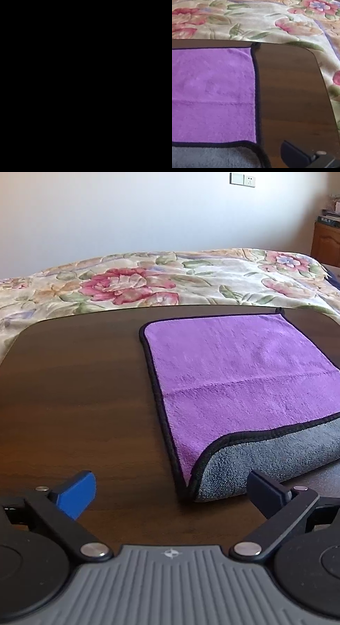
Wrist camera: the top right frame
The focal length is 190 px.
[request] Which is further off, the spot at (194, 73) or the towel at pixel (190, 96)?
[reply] The spot at (194, 73).
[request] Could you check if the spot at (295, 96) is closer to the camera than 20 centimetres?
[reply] No.
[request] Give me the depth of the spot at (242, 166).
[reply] 18.9 centimetres.
